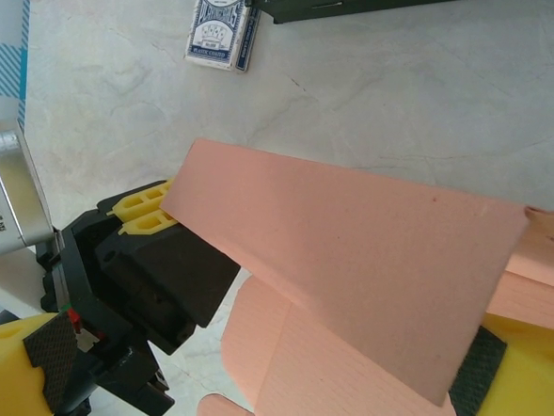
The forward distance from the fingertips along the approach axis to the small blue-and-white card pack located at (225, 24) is 28.1 centimeters.
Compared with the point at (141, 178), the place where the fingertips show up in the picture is lower.
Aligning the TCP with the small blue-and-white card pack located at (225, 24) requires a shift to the left.
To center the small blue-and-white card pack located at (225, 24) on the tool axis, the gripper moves 2.3 centimeters to the left and 6.1 centimeters up.
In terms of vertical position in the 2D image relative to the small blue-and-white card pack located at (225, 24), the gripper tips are further down.
